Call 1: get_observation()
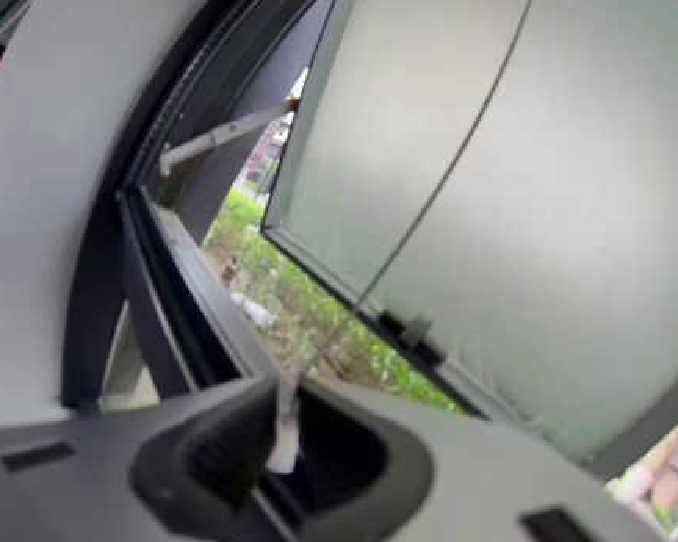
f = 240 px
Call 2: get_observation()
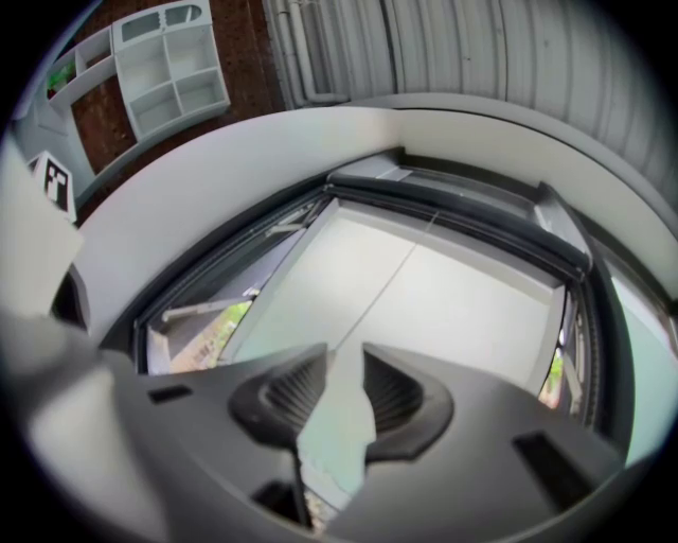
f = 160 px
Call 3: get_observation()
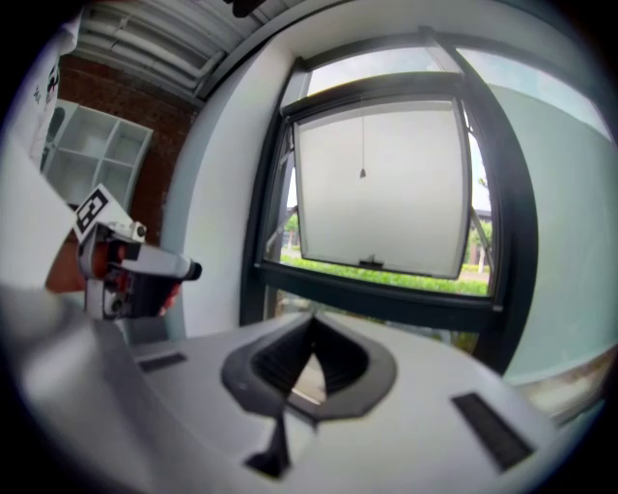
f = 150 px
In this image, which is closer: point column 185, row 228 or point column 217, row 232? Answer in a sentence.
In the depth comparison of point column 185, row 228 and point column 217, row 232, the closer one is point column 185, row 228.

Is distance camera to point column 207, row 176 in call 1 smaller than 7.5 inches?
no

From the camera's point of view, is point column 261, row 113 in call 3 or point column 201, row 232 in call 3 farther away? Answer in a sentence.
When point column 201, row 232 in call 3 and point column 261, row 113 in call 3 are compared by camera distance, the farther is point column 261, row 113 in call 3.

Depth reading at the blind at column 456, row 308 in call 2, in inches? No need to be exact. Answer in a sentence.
By my estimate, the blind at column 456, row 308 in call 2 is 13 inches from the camera.

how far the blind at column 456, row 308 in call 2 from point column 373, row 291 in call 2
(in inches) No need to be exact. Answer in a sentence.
From the blind at column 456, row 308 in call 2 to point column 373, row 291 in call 2 it is 9 inches.

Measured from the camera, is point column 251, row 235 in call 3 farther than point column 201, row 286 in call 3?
yes

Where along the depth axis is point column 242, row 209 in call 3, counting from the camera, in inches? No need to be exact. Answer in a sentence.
Measured from the camera, point column 242, row 209 in call 3 is 23 inches away.

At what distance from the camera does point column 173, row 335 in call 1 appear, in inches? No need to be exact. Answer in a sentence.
Point column 173, row 335 in call 1 is at a depth of 5 inches.

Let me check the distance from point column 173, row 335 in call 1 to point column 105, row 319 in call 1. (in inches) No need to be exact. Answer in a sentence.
distance from point column 173, row 335 in call 1 to point column 105, row 319 in call 1 is roughly 19 inches

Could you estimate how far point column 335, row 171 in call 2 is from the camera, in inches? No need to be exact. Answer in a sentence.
From where the picture was taken, point column 335, row 171 in call 2 is about 23 inches away.

